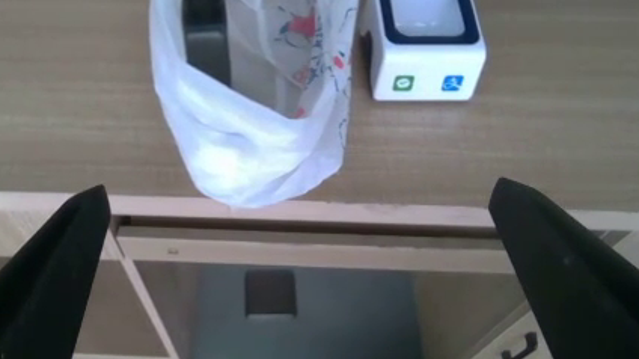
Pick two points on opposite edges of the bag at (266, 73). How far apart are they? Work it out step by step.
True size ≈ 14.0 cm
Endpoints: (152, 73), (350, 73)
Size in the image = 350 − 152 = 198 px
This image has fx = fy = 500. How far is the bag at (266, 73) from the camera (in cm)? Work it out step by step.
Distance from the camera = focal length × true size ÷ size in the image = 500 × 14.0 ÷ 198 = 35.4 cm
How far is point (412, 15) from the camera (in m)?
0.45
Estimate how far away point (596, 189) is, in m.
0.42
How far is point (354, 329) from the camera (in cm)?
110.4
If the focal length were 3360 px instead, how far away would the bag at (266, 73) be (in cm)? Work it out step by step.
Distance from the camera = focal length × true size ÷ size in the image = 3360 × 14.0 ÷ 198 = 237.6 cm
